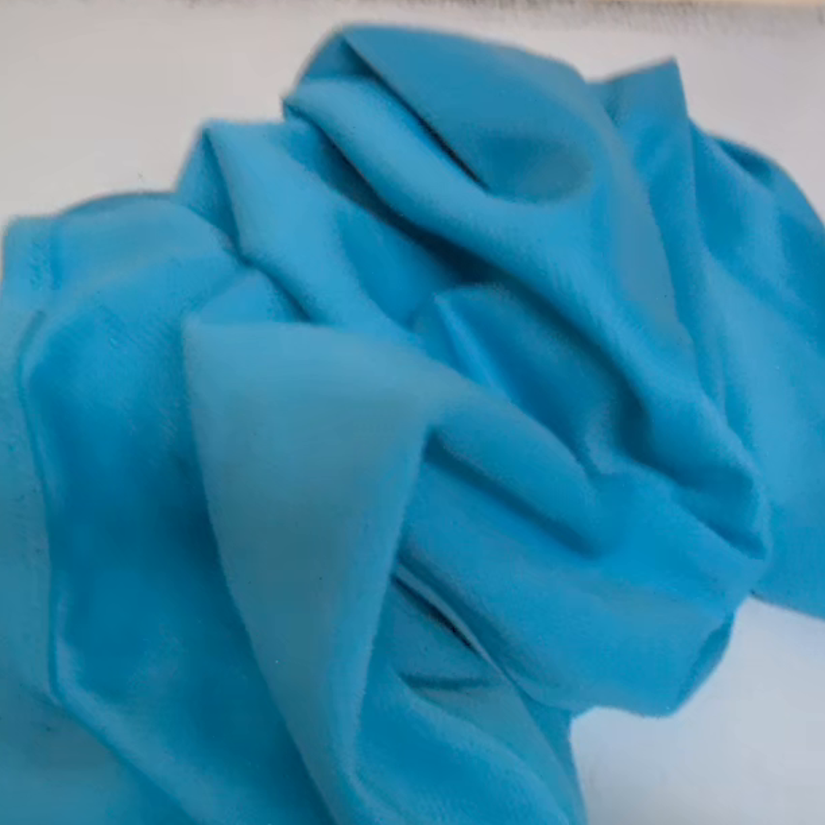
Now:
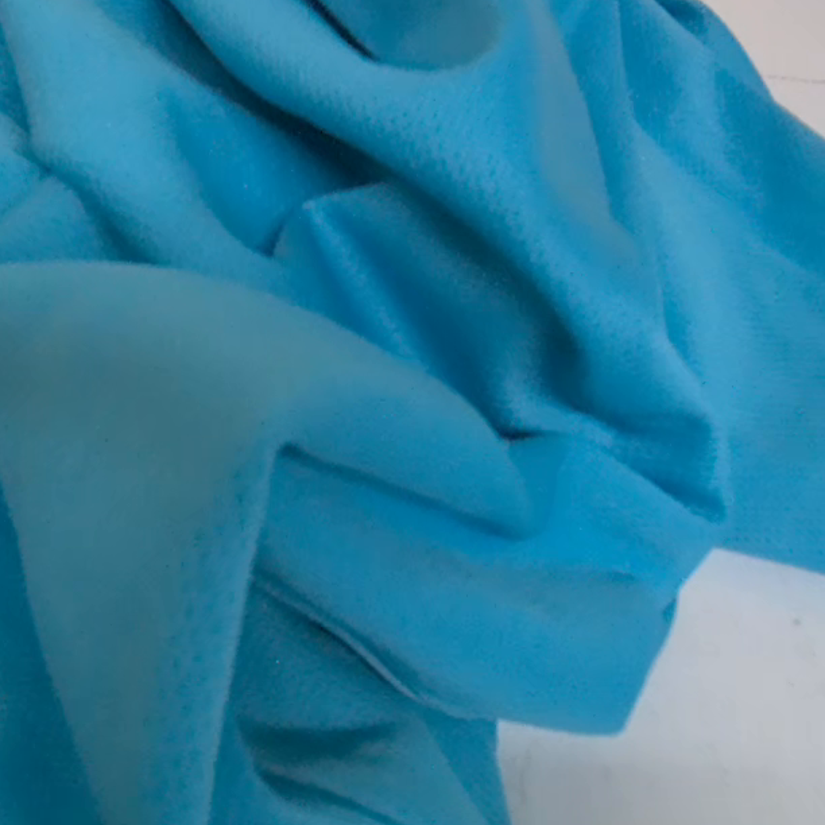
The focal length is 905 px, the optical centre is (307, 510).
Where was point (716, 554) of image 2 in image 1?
[766, 603]
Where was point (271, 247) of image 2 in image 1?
[411, 324]
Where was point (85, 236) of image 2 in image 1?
[277, 308]
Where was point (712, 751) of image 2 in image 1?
[759, 769]
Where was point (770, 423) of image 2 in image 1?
[817, 500]
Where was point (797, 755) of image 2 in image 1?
out of view
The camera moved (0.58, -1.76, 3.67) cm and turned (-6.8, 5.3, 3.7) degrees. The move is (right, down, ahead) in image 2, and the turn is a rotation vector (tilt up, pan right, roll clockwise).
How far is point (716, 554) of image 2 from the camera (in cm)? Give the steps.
Match in image 1: (766, 603)
Lens distortion: small
Corrected for the turn = (766, 603) rotated by (6.8, -5.3, -3.7) degrees = (665, 468)
Disparity in y = 468 - 554 = -86 px
Pixels from centre = 468 - 510 = -42 px
Depth = (focal length * move down - pixels from centre * move ahead) / disparity = (905 * (-1.76) - (-42) * 3.67) / (-86) = (-1592.8 - (-154.14)) / (-86) = -1438.66 / (-86) = 16.7 cm
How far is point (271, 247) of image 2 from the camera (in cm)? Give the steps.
Match in image 1: (411, 324)
Lens distortion: small, but non-square pixels can throw off triangulation
Depth ≈ 12.8 cm
